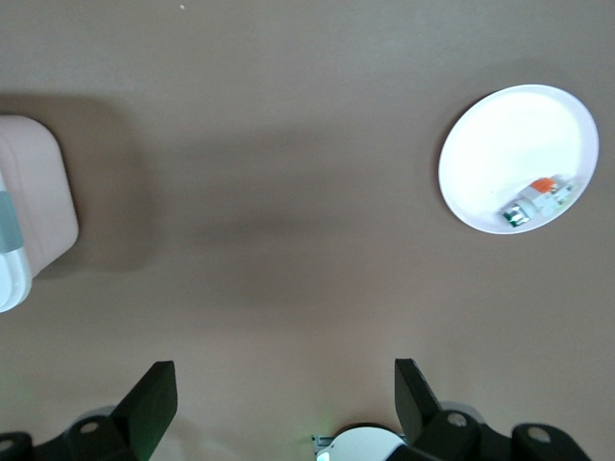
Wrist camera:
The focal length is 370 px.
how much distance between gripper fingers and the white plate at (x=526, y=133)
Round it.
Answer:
44 centimetres
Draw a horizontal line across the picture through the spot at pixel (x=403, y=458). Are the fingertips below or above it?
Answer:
above
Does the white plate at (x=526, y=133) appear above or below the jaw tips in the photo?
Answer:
above
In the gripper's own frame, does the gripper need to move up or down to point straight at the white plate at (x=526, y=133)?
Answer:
up
